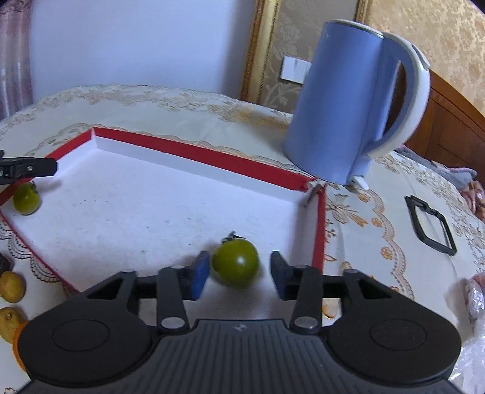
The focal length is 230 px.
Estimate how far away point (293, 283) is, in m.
0.092
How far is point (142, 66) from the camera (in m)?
0.775
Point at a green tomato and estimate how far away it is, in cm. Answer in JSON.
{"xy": [236, 259], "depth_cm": 15.0}
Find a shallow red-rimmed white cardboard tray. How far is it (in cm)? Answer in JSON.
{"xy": [127, 200], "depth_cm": 21.6}
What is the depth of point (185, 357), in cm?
4.3
